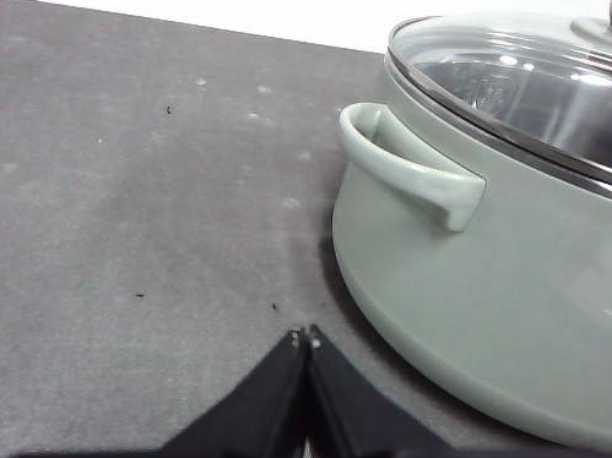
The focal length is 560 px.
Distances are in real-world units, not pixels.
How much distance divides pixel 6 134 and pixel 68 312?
0.197m

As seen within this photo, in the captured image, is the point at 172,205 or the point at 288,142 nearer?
the point at 172,205

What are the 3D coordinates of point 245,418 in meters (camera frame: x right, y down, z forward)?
(-0.009, 0.030, 0.087)

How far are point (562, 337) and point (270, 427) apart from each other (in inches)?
6.82

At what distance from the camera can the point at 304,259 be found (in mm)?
351

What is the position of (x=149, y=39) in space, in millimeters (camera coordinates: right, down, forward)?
(-178, -215, 634)

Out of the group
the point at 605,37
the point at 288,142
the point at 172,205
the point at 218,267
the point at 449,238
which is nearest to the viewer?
the point at 449,238

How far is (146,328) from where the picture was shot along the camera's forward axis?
0.279 meters

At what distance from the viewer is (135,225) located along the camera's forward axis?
1.136ft

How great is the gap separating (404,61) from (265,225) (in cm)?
15.6

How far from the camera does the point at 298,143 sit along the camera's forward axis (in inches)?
19.14

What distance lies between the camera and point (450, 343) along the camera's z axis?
0.818 feet

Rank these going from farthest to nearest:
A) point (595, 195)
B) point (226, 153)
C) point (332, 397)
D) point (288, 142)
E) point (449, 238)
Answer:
1. point (288, 142)
2. point (226, 153)
3. point (449, 238)
4. point (595, 195)
5. point (332, 397)

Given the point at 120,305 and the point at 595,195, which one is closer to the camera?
the point at 595,195

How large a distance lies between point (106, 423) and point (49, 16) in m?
0.556

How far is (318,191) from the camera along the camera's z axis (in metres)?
0.423

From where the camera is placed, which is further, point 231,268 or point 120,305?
point 231,268

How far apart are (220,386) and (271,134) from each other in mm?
283

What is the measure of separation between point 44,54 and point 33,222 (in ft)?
0.938

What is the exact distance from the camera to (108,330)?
0.896ft

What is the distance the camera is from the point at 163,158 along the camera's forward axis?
0.421 meters

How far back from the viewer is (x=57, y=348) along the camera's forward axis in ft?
0.848

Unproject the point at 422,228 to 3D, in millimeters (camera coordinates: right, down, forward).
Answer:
(51, 0, 242)
